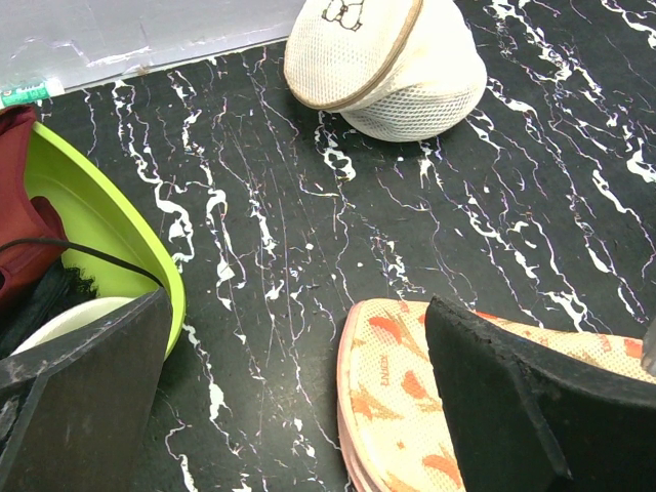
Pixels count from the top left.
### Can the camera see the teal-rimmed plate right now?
nope

